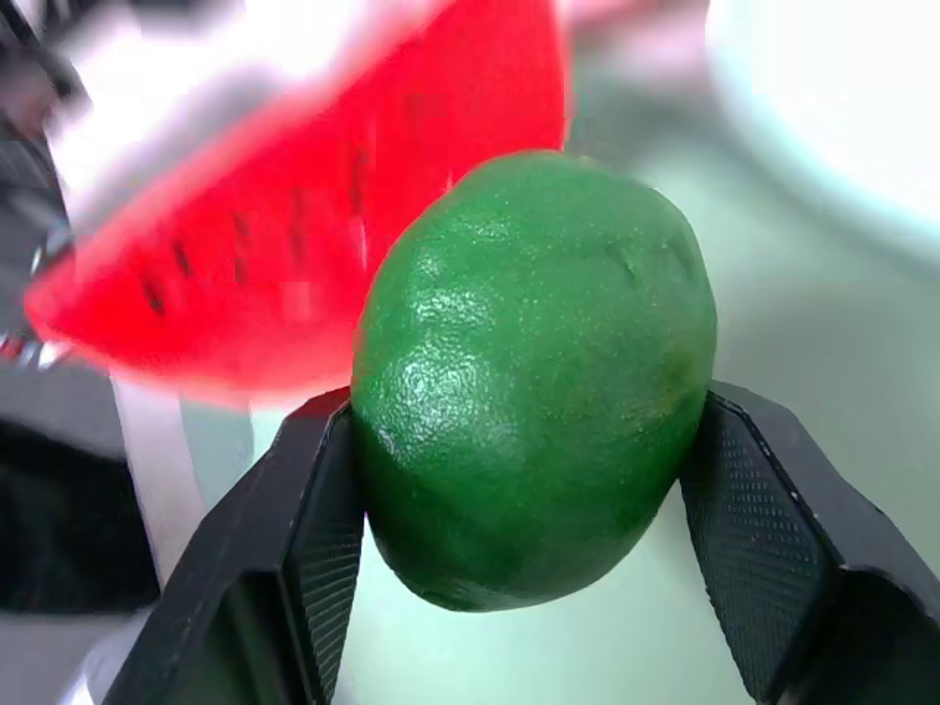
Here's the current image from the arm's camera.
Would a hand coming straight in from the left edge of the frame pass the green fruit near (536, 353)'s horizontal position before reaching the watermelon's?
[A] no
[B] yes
[A]
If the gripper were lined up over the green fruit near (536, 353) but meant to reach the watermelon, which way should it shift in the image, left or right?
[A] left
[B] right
[A]
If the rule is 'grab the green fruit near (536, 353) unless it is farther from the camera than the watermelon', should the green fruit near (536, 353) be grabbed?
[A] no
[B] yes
[B]
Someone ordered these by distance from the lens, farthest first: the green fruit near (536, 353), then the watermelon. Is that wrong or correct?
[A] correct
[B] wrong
[B]
